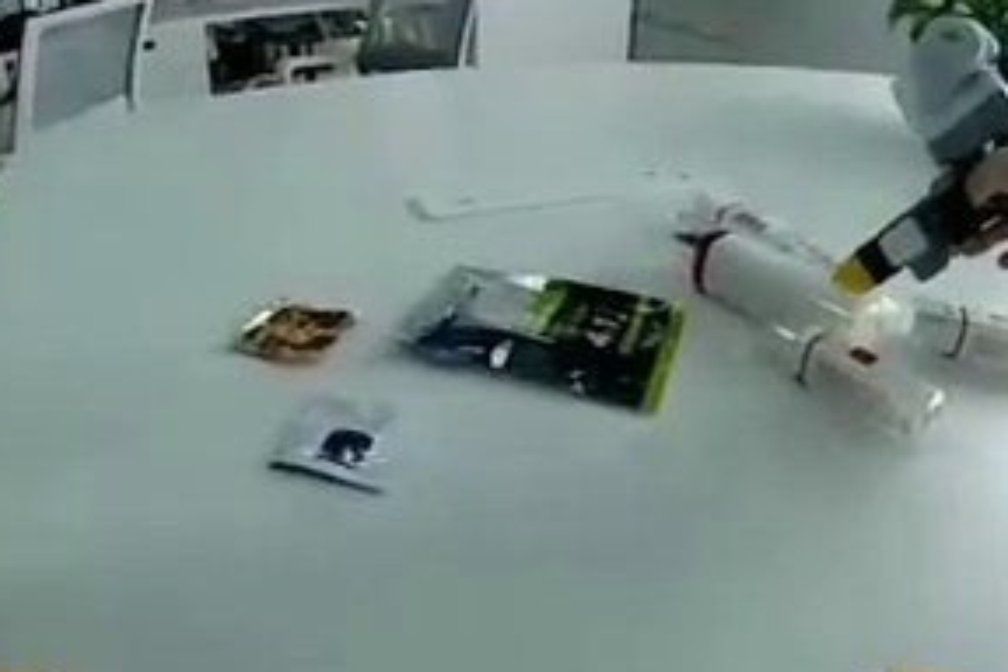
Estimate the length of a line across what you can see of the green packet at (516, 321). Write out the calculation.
True span ~ 16.0 cm
Endpoints: (426, 299), (674, 361)
Span in pixels = sqrt((674 - 426)**2 + (361 - 299)**2) = 256 px
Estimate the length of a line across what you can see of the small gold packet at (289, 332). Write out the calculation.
True span ~ 6.7 cm
Endpoints: (239, 332), (344, 332)
Span in pixels = 344 - 239 = 105 px
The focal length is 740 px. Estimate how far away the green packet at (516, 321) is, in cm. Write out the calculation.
Distance from the camera = focal length * true span / span in pixels = 740 * 16.0 / 256 = 46.2 cm
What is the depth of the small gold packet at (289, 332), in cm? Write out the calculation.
Distance from the camera = focal length * true span / span in pixels = 740 * 6.7 / 105 = 47.2 cm
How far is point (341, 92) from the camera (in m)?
0.99
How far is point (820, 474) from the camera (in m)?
0.33
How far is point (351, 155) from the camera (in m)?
0.74
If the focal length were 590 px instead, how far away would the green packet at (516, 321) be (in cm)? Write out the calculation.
Distance from the camera = focal length * true span / span in pixels = 590 * 16.0 / 256 = 36.9 cm
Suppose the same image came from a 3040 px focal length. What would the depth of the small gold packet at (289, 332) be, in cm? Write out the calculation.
Distance from the camera = focal length * true span / span in pixels = 3040 * 6.7 / 105 = 194.0 cm
